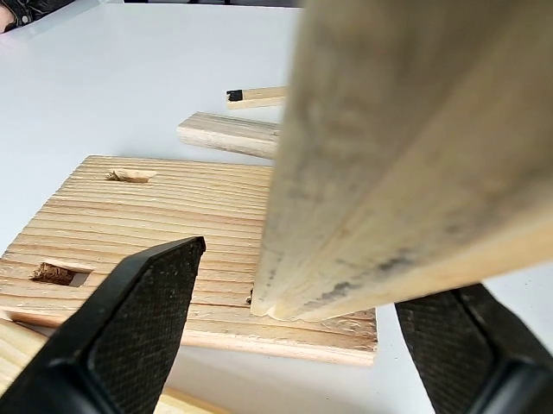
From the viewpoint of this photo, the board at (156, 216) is 179 mm away.
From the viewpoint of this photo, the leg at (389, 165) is 43 mm away.
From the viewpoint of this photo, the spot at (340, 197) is 53 mm away.
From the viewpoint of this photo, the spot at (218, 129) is 272 mm away.
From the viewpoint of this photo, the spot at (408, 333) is 79 mm away.
